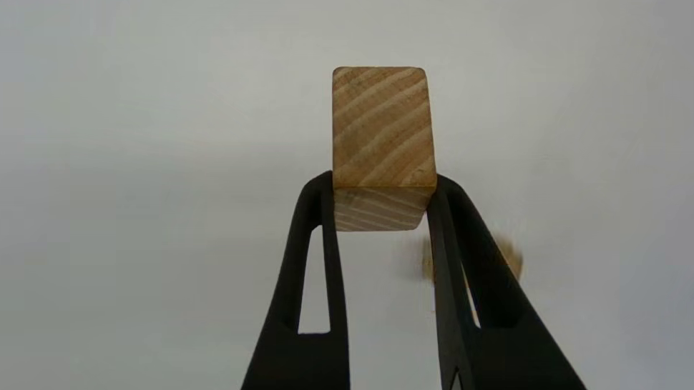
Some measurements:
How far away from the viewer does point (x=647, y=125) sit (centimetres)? 37.2 centimetres from the camera.
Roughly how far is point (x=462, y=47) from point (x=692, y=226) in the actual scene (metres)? I'd say 0.258 metres.
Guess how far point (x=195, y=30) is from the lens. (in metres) 0.315 metres or so.
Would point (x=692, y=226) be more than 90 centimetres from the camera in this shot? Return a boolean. false
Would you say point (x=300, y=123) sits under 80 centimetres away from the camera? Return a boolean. true
